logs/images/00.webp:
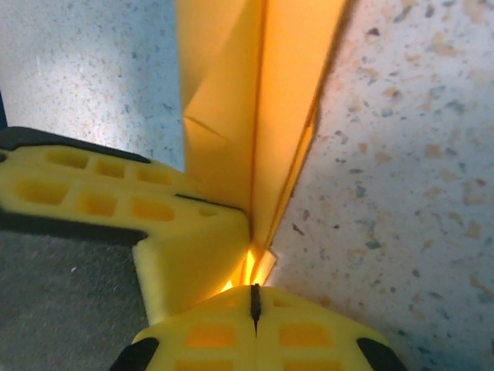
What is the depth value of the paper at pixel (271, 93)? 0.07m.
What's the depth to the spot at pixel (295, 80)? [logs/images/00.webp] 0.07m.
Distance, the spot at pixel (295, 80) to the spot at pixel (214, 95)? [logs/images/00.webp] 0.02m.
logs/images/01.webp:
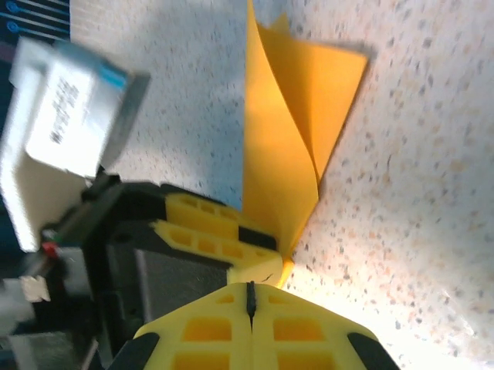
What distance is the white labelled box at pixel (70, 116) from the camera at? 0.10m.
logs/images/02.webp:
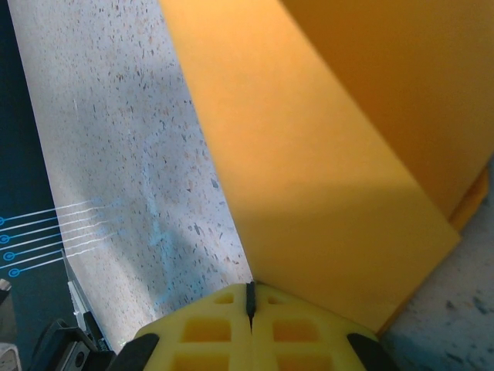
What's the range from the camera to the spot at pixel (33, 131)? 0.53m.
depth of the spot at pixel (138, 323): 0.24m.
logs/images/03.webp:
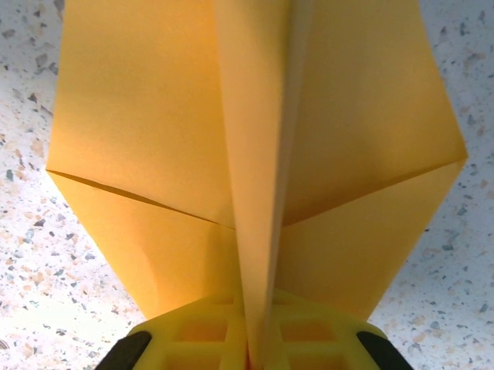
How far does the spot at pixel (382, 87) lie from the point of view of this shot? 0.08m.
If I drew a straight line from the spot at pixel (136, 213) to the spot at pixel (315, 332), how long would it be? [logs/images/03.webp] 0.06m.
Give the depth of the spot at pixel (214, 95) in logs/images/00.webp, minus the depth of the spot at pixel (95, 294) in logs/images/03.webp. -0.02m.
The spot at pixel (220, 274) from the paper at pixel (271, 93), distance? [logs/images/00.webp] 0.05m.
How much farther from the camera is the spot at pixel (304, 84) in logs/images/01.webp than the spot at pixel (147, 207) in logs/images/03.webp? 0.06m.
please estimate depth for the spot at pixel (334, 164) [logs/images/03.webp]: 0.08m.
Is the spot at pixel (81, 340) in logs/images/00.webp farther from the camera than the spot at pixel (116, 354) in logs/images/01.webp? No.
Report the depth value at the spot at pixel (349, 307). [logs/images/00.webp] 0.08m.
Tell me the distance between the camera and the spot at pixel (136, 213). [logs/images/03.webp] 0.09m.
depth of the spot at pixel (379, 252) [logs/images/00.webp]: 0.07m.
